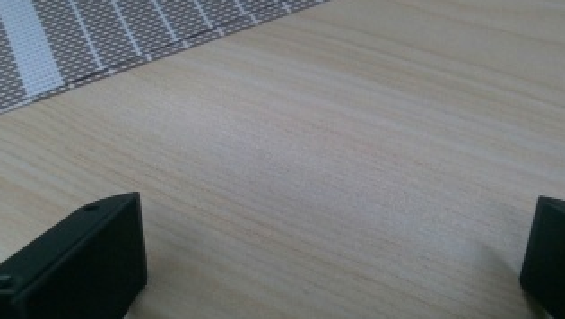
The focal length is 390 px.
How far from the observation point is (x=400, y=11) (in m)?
0.141

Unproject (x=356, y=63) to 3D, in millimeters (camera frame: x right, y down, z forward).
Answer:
(24, -31, 129)

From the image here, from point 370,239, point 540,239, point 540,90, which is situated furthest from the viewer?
point 540,90

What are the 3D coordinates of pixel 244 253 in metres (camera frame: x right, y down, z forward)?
(-0.009, 0.024, 0.098)

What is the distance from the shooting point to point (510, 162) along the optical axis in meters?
0.109

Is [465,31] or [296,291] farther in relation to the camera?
[465,31]

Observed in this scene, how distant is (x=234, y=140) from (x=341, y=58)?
47 millimetres

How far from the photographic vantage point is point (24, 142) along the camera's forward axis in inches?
4.57

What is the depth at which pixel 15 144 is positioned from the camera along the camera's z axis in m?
0.116

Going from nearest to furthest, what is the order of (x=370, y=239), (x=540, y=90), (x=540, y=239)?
(x=540, y=239)
(x=370, y=239)
(x=540, y=90)

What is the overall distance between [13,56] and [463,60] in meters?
0.150

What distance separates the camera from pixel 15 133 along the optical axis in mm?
118

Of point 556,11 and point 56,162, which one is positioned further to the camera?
point 556,11

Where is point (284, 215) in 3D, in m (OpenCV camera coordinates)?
(0.001, 0.015, 0.103)

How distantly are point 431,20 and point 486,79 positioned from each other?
3.0 cm

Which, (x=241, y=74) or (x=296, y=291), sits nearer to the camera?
(x=296, y=291)

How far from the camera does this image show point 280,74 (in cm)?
12.7

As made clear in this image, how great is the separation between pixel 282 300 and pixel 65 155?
75 mm

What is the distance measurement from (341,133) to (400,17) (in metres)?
0.055

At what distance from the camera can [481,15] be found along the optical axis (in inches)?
5.48

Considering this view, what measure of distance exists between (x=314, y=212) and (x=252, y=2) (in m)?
0.084

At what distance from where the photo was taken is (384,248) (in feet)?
0.321

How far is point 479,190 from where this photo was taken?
10.5 cm
